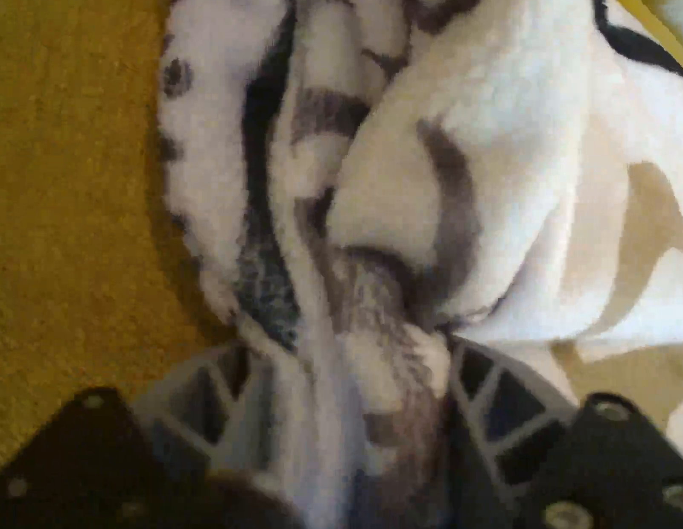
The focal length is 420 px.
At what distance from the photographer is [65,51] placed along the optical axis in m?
0.08

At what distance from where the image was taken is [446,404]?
9.1 cm

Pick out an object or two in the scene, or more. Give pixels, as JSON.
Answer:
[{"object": "blanket", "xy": [459, 89]}]

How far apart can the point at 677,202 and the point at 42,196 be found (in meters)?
0.24

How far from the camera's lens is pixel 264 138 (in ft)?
0.27

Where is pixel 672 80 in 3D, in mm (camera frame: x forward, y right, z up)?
(160, 152, 81)

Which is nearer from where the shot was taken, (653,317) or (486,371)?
(486,371)

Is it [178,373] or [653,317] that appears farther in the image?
[653,317]

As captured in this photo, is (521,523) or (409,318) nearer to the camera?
(521,523)

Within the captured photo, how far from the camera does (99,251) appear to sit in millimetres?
90

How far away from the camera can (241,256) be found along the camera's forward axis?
82 mm

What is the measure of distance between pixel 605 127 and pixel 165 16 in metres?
0.15

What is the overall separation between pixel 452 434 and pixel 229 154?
0.241 ft

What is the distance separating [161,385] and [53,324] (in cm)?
2.8

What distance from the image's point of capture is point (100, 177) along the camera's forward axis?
8.9 cm

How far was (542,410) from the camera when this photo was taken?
0.08m

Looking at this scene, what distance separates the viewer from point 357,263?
8.6 centimetres

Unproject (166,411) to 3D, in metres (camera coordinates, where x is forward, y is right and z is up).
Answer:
(0.077, -0.032, -0.028)
